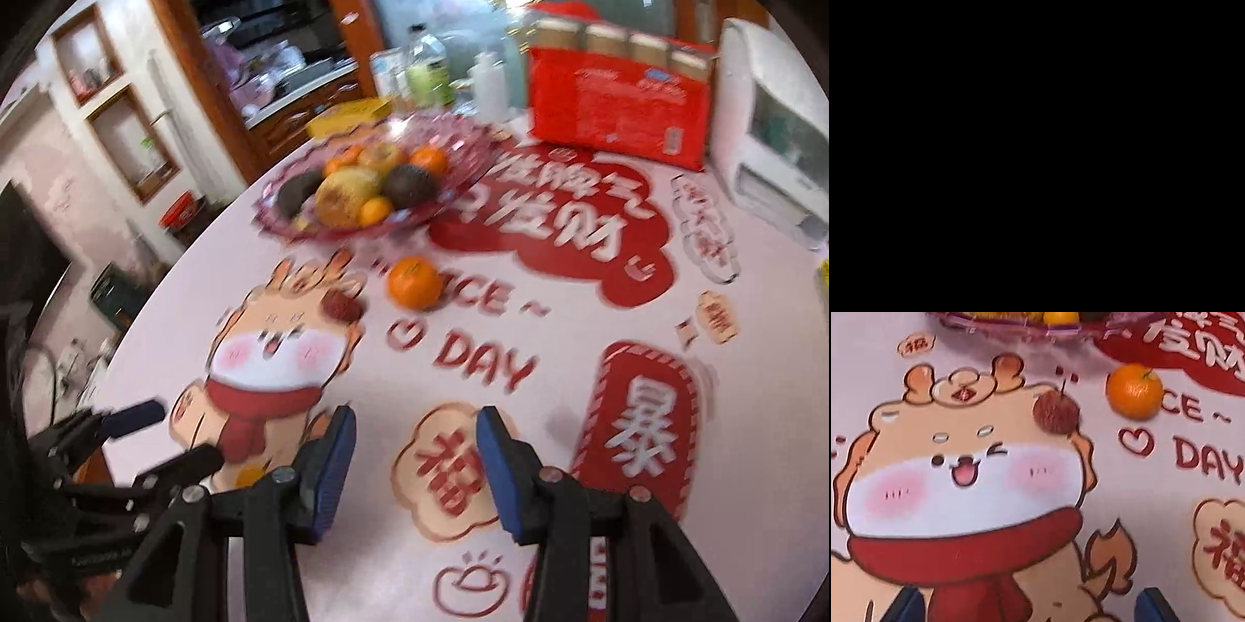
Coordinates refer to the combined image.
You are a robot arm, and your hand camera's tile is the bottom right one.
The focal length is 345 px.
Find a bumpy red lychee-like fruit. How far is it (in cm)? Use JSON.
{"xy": [1056, 412], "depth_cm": 23.0}
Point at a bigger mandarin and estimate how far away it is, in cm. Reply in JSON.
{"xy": [1133, 392], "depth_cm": 23.7}
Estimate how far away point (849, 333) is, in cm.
29.8
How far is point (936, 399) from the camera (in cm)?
25.6
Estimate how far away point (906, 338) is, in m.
0.294
